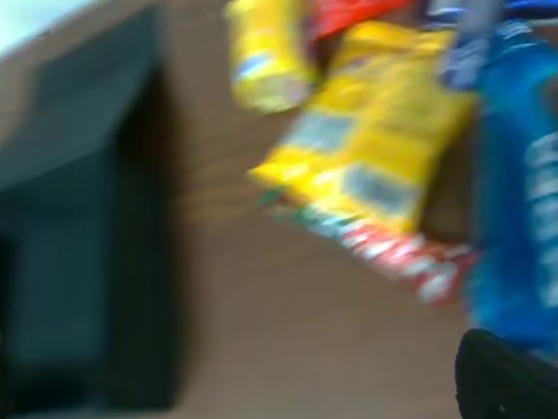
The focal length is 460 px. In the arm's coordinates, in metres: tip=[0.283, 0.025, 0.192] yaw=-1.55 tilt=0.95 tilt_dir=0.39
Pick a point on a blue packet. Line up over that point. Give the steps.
Blue packet: at (524, 278)
Going straight down, the gripper lands at: (389, 396)
Offset right in the picture ≈ 0.074 m
Offset up in the picture ≈ 0.049 m
Picture right, in the arm's axes = (cos(yaw), sin(yaw)) = (cos(-1.55), sin(-1.55)) = (0.021, -1.000)
Picture up, in the arm's axes = (-sin(yaw), cos(yaw)) = (1.000, 0.021)
Move = offset right · picture right + offset up · picture up = 0.074 · (0.021, -1.000) + 0.049 · (1.000, 0.021) = (0.051, -0.073) m
Goal = tip + move = (0.283, 0.025) + (0.051, -0.073) = (0.334, -0.048) m
Distance to move = √(0.051² + (-0.073)²) = 0.089 m
Lined up before moving (within 0.02 m)? 0.089 ≥ 0.02, so no
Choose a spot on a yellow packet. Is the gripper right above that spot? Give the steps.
Yellow packet: at (383, 118)
Going straight down, the gripper lands at: (389, 396)
Offset right in the picture ≈ 0.023 m
Offset up in the picture ≈ 0.153 m
Picture right, in the arm's axes = (cos(yaw), sin(yaw)) = (cos(-1.55), sin(-1.55)) = (0.021, -1.000)
Picture up, in the arm's axes = (-sin(yaw), cos(yaw)) = (1.000, 0.021)
Move = offset right · picture right + offset up · picture up = 0.023 · (0.021, -1.000) + 0.153 · (1.000, 0.021) = (0.153, -0.020) m
Goal = tip + move = (0.283, 0.025) + (0.153, -0.020) = (0.436, 0.005) m
Distance to move = √(0.153² + (-0.020)²) = 0.154 m
Lined up (within 0.02 m)? 0.154 ≥ 0.02, so no
